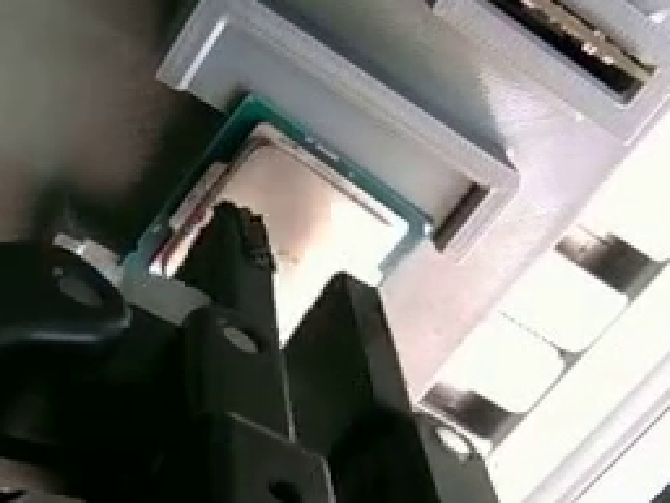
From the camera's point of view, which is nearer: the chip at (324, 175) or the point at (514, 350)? The chip at (324, 175).
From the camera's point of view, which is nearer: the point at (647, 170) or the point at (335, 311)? The point at (335, 311).
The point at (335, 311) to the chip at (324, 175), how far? 23 mm.
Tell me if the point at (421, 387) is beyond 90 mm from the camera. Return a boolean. True
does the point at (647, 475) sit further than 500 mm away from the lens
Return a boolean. False
